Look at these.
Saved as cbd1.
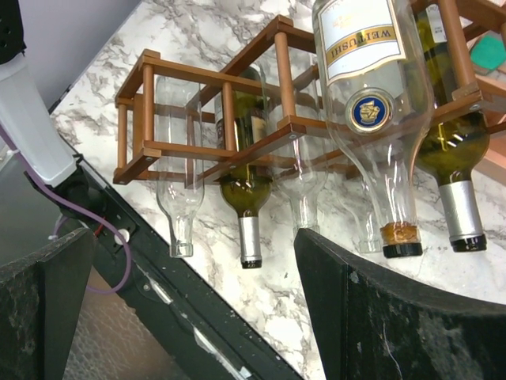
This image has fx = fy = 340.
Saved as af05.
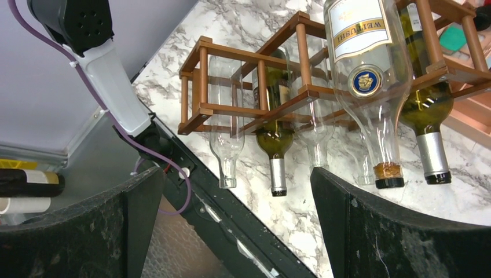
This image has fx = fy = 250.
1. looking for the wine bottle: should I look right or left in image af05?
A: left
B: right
B
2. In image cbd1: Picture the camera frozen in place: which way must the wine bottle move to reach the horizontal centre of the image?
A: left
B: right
A
